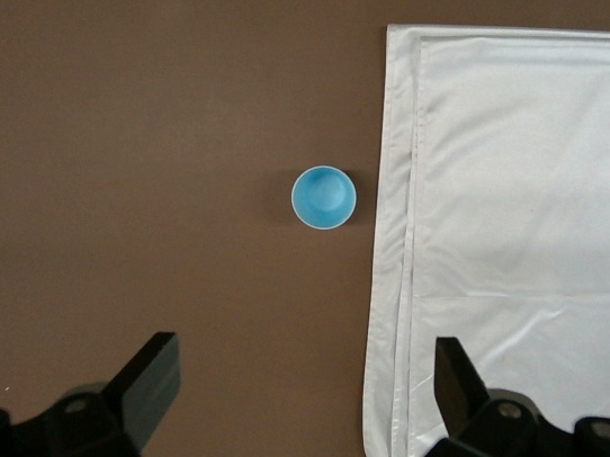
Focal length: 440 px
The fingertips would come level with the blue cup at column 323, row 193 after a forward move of 0.44 m.
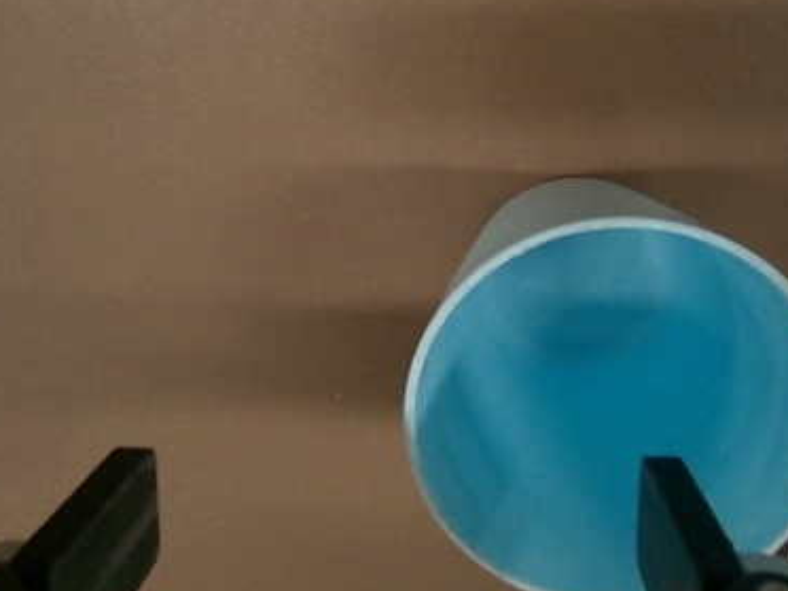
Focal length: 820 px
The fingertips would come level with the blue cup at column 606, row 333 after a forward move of 0.06 m.
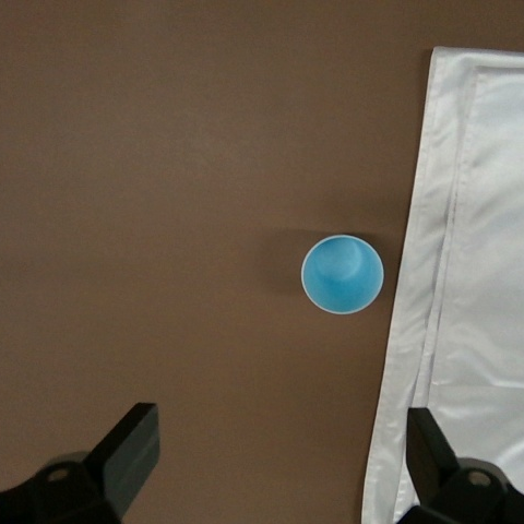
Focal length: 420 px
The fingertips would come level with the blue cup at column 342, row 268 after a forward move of 0.32 m.
